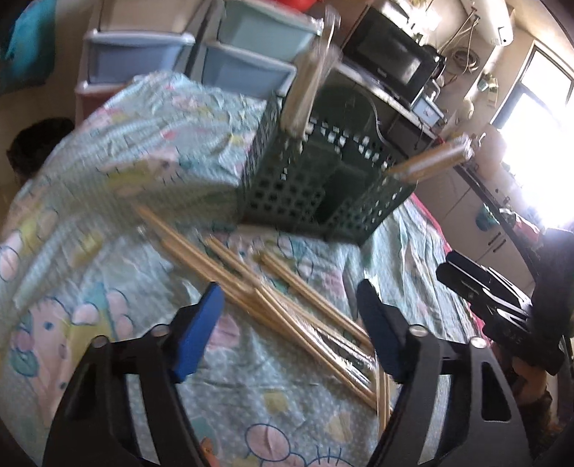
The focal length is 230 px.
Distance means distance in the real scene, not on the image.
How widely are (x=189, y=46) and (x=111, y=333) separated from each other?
719 mm

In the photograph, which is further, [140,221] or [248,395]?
[140,221]

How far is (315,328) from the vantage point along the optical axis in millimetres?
178

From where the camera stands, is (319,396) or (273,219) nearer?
(319,396)

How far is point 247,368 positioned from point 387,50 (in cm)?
97.2

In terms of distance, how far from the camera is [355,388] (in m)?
0.151

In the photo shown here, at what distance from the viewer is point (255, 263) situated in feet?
0.670

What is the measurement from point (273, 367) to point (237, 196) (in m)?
0.179

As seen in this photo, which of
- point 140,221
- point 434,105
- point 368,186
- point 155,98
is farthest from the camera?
point 434,105

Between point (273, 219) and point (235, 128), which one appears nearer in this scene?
point (273, 219)

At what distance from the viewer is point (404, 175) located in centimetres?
23.1

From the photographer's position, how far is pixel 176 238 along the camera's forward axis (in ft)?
0.567

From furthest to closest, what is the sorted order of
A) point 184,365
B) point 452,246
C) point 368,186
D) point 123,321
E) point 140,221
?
point 452,246, point 368,186, point 140,221, point 123,321, point 184,365

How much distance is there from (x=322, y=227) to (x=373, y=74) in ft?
2.498

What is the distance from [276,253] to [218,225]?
0.063 m

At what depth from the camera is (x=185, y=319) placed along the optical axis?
3.07 inches

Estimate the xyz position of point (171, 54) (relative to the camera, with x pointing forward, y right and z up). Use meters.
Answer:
(0.421, -0.320, 0.493)

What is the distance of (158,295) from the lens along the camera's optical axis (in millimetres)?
143

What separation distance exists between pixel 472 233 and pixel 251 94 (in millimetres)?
1554

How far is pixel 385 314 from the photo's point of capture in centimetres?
8.0

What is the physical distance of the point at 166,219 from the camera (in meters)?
0.187

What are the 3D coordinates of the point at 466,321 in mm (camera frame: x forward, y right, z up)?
(301, 335, -165)

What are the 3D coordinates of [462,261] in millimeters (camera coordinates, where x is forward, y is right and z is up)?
(188, 187, -31)
